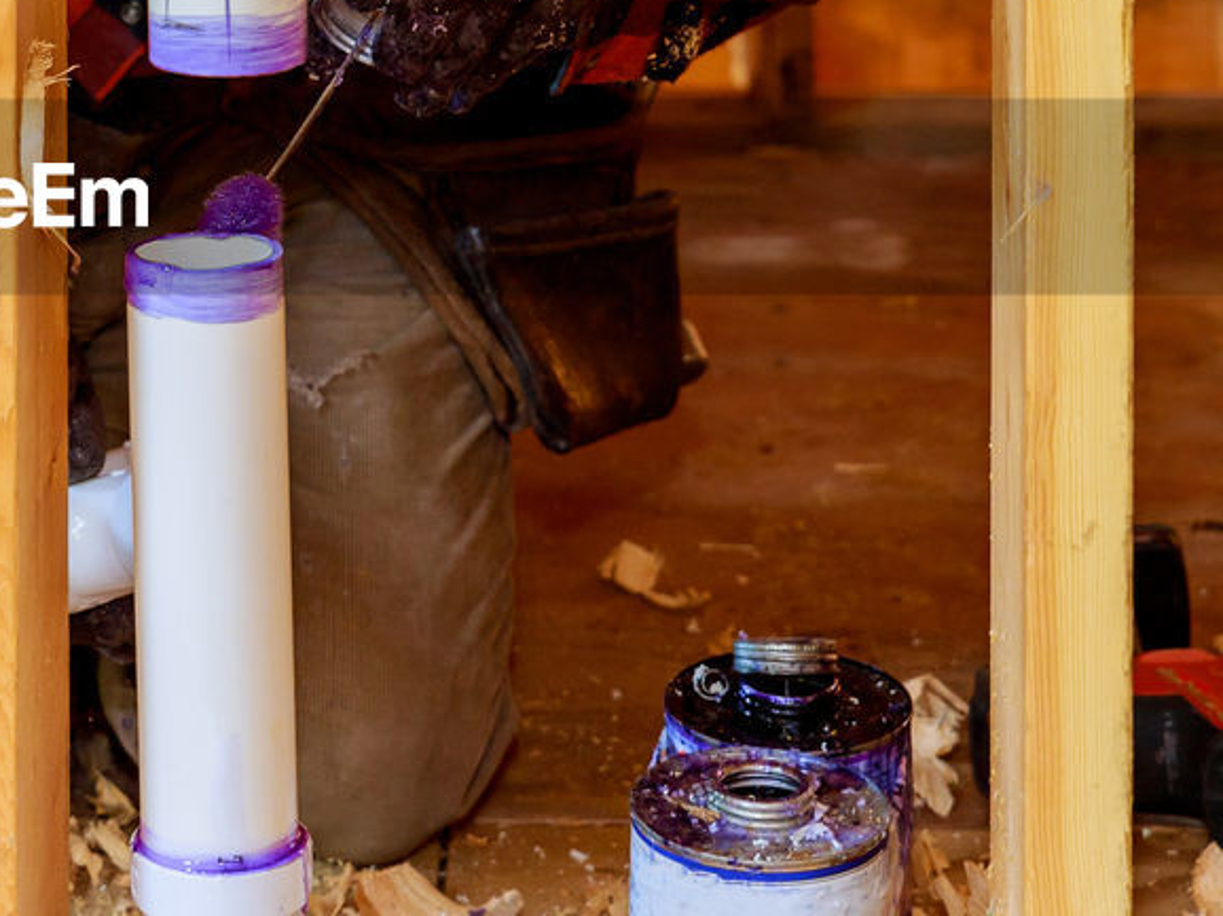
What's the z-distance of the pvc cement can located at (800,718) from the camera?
183 cm
